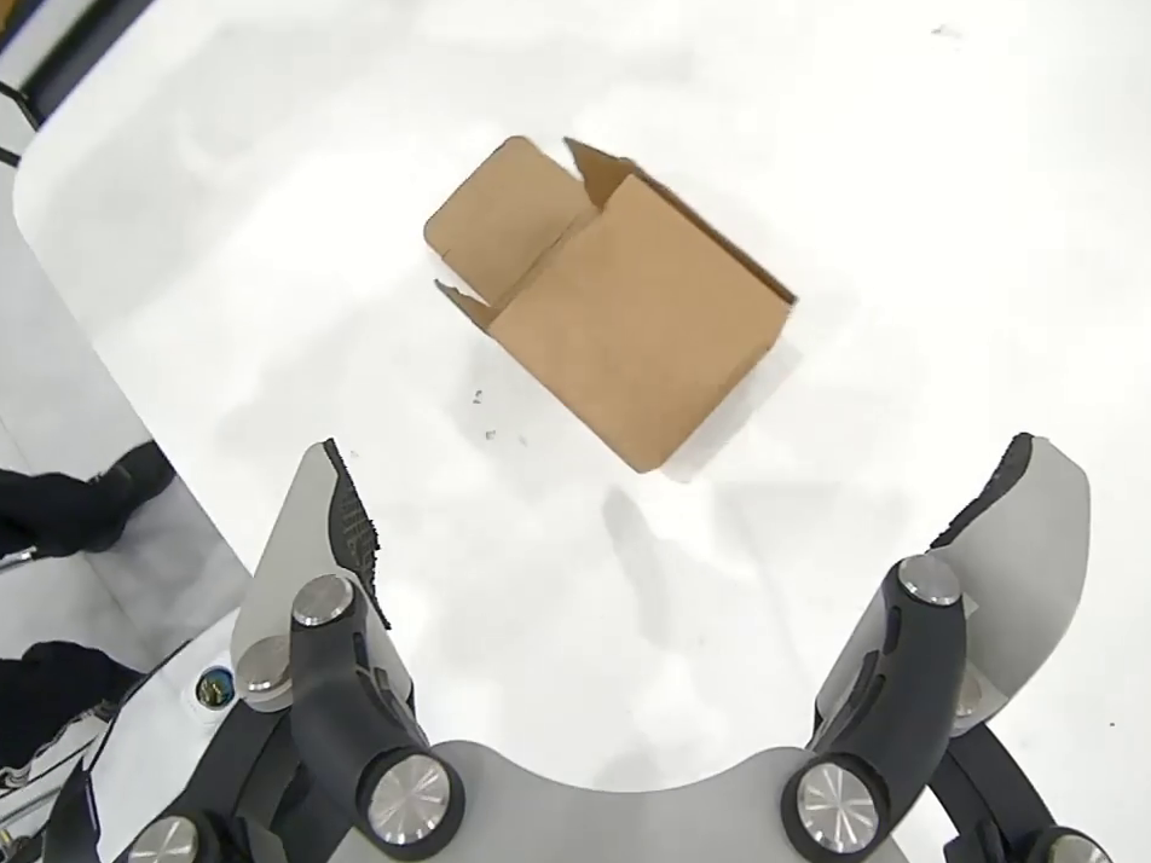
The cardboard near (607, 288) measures 8 cm across.
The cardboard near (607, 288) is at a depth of 21 cm.
